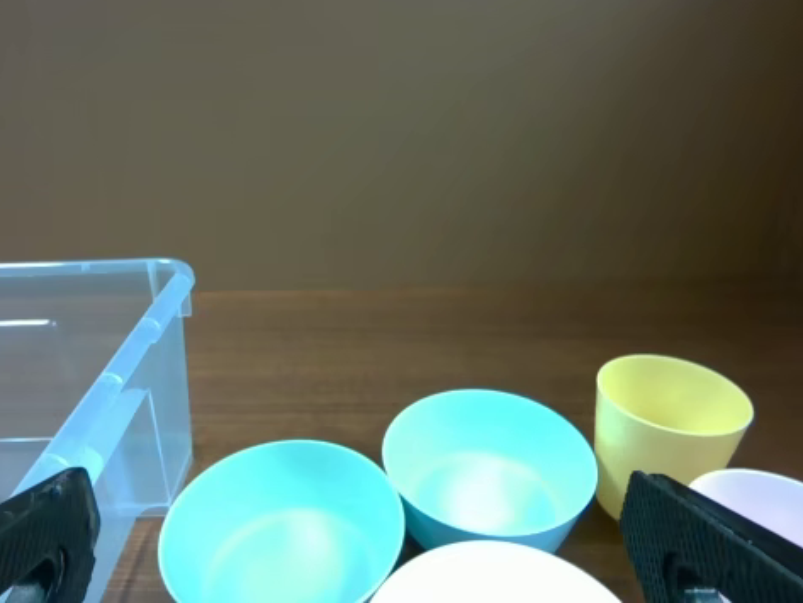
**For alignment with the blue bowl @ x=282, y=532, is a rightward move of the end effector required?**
No

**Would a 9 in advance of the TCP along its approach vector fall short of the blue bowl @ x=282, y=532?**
No

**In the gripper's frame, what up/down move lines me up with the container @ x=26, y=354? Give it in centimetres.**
Down 11.4 cm

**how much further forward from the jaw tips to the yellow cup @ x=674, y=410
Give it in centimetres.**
Roughly 20.7 cm

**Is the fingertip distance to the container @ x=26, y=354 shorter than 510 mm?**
Yes

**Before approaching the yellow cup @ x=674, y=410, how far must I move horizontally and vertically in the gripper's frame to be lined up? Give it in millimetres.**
Right 184 mm, down 133 mm

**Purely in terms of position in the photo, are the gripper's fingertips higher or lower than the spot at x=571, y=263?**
Lower

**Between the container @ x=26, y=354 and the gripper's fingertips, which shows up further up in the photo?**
The container @ x=26, y=354

